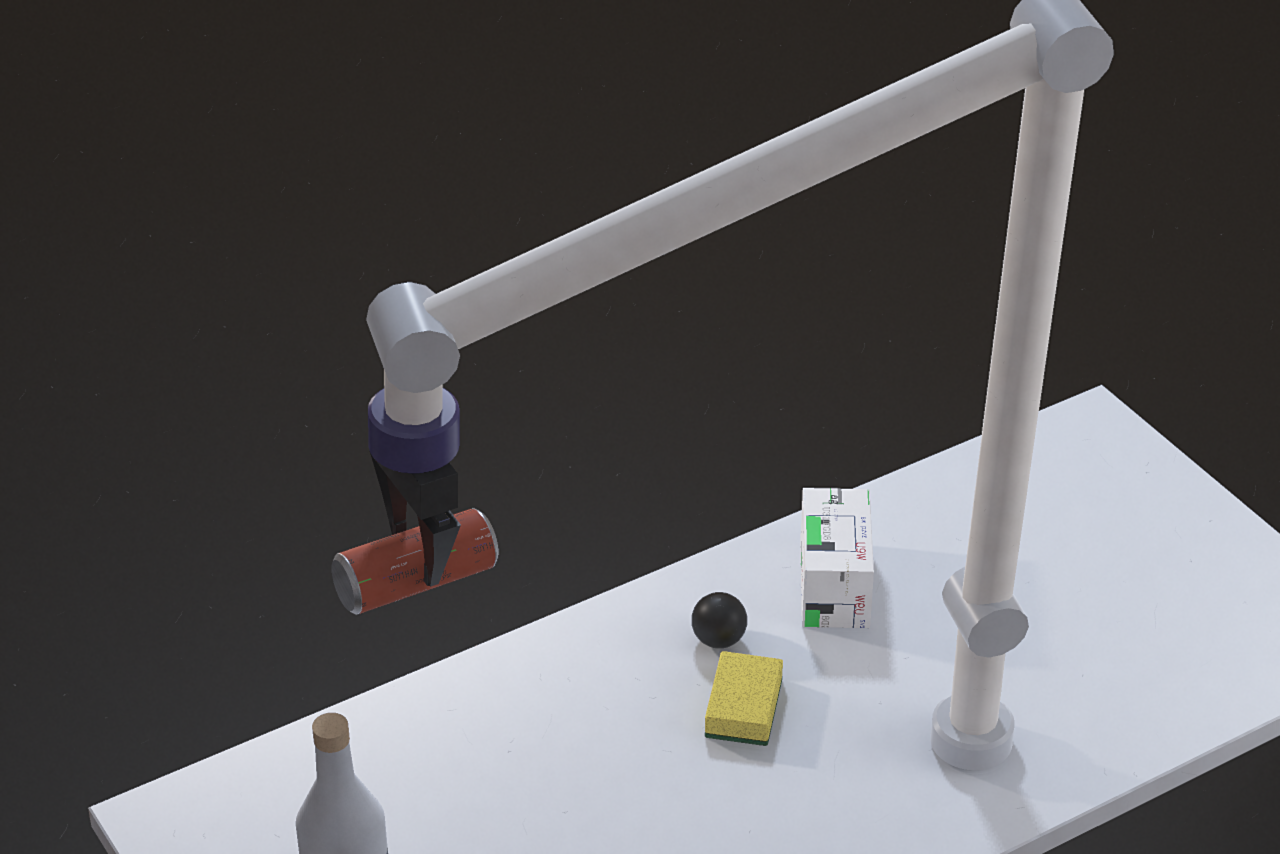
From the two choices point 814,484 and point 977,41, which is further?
point 977,41

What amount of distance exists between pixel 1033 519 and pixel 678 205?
2.988 ft

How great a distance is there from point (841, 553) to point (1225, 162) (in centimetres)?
223.0

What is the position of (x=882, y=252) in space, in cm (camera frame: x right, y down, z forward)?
(40.2, -28.9, 456.0)

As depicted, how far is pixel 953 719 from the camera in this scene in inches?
103.87

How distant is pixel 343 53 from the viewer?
5.05 m

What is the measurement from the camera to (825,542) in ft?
9.13

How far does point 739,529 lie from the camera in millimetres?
4028

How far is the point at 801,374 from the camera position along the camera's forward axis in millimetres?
4309

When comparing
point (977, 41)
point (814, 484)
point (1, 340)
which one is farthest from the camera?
point (977, 41)

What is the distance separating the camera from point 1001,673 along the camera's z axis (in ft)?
8.52

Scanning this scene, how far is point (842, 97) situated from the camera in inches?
193.94

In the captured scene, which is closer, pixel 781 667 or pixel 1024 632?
pixel 1024 632

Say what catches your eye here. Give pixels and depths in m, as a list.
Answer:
- box (836, 558): 2.763 m
- ball (719, 620): 2.738 m

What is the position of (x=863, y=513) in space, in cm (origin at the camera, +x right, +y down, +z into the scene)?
(22.9, 8.8, 281.6)

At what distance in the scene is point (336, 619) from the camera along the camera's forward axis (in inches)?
152.85

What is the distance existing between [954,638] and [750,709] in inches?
9.79

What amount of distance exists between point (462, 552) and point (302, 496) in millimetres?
1815
